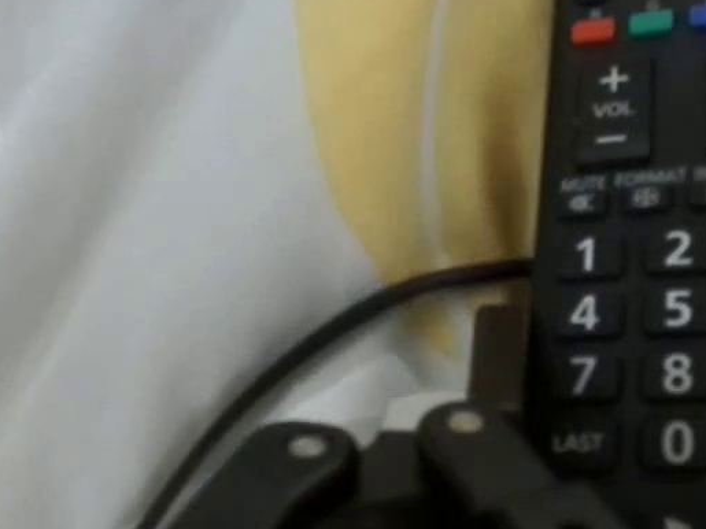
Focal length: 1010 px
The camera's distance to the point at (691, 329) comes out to 151 mm.
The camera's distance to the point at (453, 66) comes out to 188 mm.
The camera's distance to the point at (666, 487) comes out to 144 mm.
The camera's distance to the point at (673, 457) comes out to 144 mm.
